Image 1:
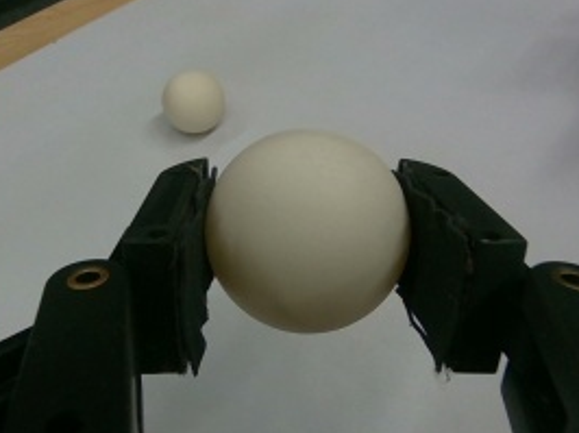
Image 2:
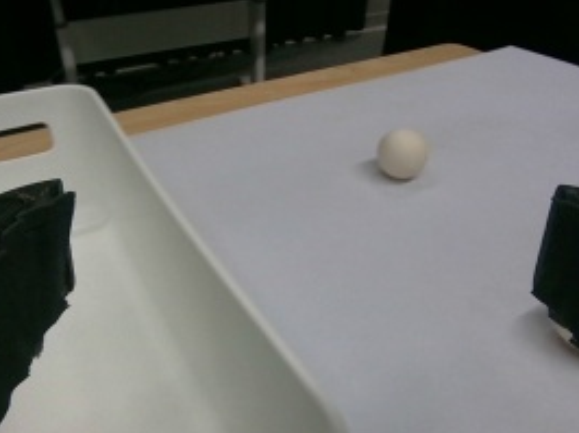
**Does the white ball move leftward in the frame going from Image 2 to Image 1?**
Yes.

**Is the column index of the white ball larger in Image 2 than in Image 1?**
Yes.

